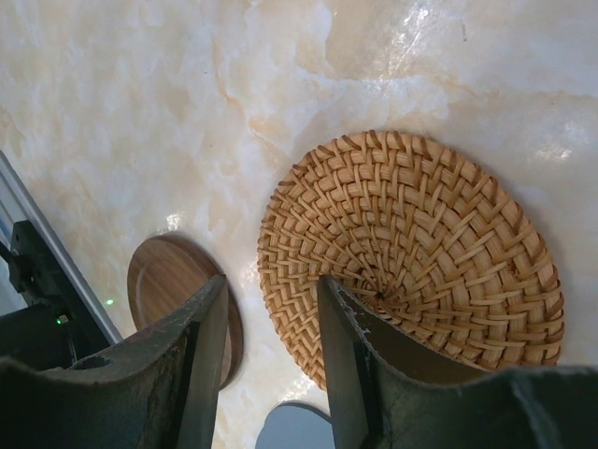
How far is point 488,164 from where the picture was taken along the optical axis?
116mm

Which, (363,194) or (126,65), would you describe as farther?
(126,65)

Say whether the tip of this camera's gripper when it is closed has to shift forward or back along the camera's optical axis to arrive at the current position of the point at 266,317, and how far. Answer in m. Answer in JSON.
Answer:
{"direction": "forward", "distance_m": 0.035}

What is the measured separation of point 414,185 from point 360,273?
37mm

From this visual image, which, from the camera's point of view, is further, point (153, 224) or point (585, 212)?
point (153, 224)

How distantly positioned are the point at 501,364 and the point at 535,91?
0.252 feet

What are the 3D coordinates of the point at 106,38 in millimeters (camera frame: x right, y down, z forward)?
(-102, -98, 209)

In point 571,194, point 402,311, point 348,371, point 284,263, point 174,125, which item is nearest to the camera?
point 348,371

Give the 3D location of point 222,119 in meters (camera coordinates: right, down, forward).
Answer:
(-0.033, -0.045, 0.173)

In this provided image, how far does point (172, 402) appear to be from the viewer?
67 millimetres

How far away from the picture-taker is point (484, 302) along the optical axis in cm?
11.9

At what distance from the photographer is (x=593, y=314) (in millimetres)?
109

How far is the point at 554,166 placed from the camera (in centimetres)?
10.7

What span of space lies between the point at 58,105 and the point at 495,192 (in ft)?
0.864

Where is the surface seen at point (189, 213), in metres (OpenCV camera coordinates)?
(-0.055, -0.005, 0.200)

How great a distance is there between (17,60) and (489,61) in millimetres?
309

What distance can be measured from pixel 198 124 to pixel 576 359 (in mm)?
164

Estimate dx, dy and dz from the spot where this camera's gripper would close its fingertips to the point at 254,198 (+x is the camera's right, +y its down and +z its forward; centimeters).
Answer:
(-1.0, -3.2, 2.3)

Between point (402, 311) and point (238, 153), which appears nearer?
point (402, 311)

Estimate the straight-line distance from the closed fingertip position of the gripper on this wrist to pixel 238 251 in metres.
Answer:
0.041

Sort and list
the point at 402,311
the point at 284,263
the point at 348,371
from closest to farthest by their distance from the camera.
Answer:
the point at 348,371
the point at 402,311
the point at 284,263

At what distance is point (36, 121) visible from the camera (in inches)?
10.97

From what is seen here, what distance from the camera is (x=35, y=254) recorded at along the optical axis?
0.310m

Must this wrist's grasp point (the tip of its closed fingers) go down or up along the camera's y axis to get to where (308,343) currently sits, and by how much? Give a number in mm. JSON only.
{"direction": "down", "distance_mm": 27}

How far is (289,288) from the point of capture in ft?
0.536

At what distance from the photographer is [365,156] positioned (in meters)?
0.134

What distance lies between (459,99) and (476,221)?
1.38 inches
